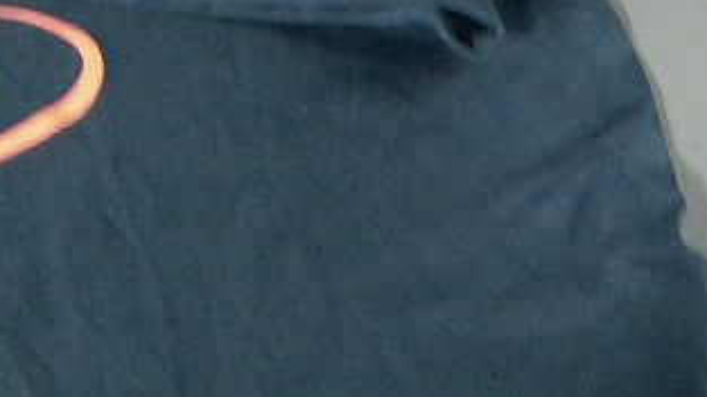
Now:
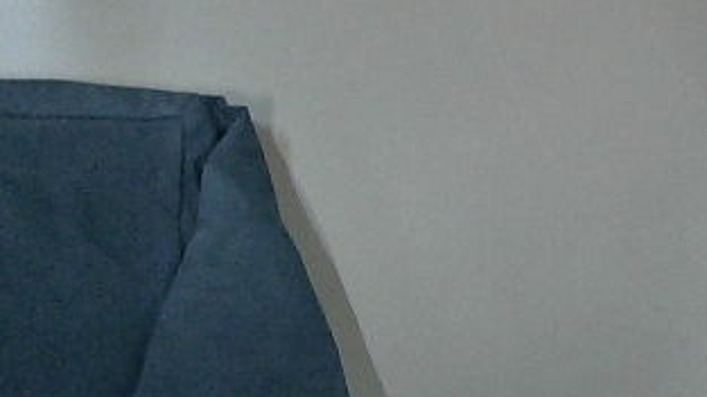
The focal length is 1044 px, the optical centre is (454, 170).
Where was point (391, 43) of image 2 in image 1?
out of view
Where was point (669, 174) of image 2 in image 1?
out of view
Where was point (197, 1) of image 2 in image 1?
out of view
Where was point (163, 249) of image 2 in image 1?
out of view
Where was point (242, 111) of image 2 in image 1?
out of view
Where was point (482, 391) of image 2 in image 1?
out of view
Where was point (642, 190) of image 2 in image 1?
out of view
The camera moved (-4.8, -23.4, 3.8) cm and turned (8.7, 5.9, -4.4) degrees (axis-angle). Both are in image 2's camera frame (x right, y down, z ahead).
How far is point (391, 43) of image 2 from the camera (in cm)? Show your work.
In image 1: out of view, so can't triangulate
Estimated depth ≈ 37.7 cm
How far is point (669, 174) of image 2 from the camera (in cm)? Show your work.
In image 1: out of view, so can't triangulate
Estimated depth ≈ 35.0 cm
